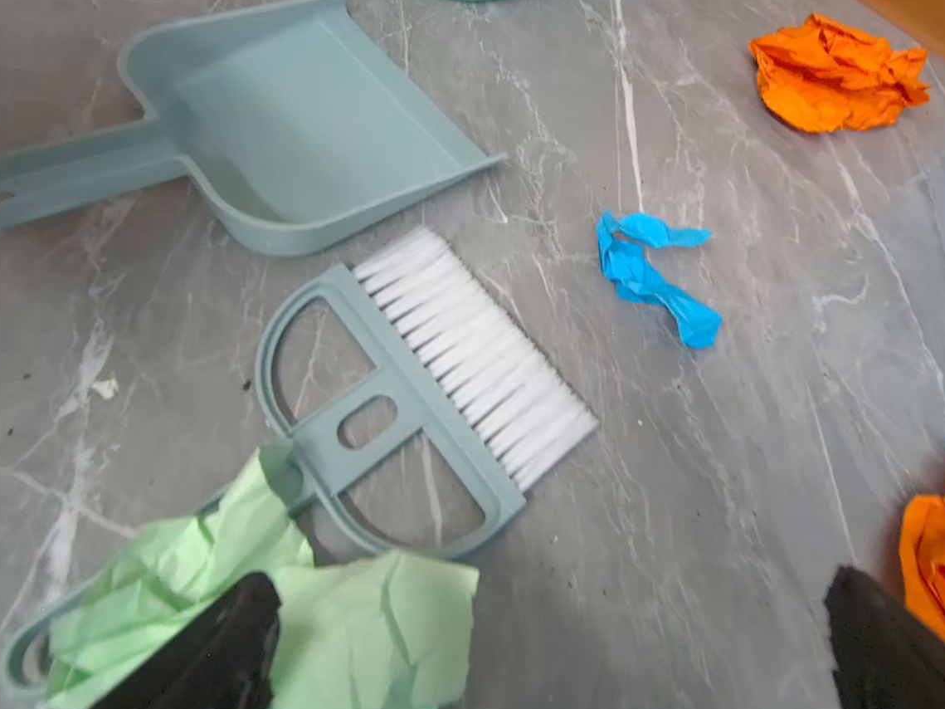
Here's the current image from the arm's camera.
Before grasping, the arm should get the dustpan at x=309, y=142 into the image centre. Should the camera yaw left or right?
left
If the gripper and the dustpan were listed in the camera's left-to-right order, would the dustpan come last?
no
